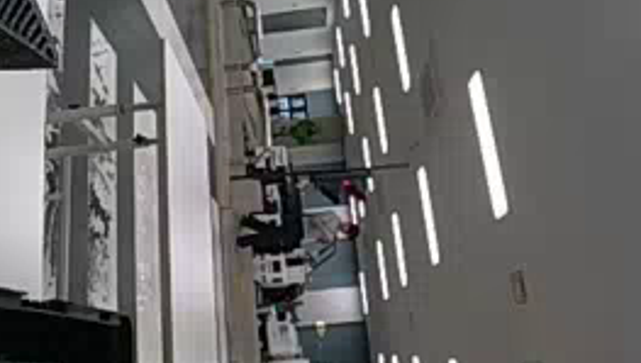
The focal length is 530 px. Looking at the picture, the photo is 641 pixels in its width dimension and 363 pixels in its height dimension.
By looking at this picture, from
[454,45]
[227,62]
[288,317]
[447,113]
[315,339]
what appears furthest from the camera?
[315,339]

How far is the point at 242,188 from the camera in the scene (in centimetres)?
678.2

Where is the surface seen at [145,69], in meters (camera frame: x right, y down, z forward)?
(-1.308, -0.835, 3.849)

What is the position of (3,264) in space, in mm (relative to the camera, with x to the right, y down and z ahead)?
(-353, 92, 544)

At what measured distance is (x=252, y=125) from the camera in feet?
27.688

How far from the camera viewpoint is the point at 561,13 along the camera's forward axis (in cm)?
336.0

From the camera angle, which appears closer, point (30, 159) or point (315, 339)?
point (30, 159)

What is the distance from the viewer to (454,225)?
5.786 metres

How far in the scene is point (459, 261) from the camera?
569.9cm

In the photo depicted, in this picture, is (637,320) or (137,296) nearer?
(637,320)

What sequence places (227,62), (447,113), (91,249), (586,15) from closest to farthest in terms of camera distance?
(91,249) → (586,15) → (447,113) → (227,62)

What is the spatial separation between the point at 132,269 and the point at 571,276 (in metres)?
2.726

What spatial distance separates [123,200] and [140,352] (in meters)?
0.934

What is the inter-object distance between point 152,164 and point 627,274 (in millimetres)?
3026

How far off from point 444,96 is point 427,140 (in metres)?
0.846

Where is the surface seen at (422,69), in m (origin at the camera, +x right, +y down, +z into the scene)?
(1.162, -1.300, 6.466)

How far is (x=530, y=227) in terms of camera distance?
4007mm

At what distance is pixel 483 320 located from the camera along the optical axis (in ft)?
16.772

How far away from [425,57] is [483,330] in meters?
3.040

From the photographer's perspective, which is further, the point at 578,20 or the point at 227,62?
the point at 227,62

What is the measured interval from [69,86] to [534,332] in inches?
140.11

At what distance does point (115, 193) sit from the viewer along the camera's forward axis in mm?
2960

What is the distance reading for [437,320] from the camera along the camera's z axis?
22.054 ft
